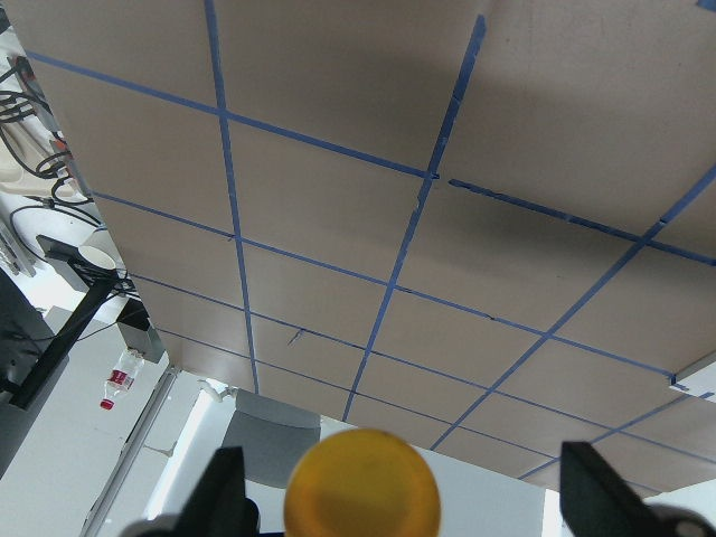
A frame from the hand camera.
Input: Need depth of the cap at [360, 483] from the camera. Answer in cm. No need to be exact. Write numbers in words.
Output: Twelve centimetres.
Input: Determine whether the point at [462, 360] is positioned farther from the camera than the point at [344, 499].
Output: Yes.
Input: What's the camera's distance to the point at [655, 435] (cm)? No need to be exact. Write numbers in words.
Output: Ninety-two centimetres.
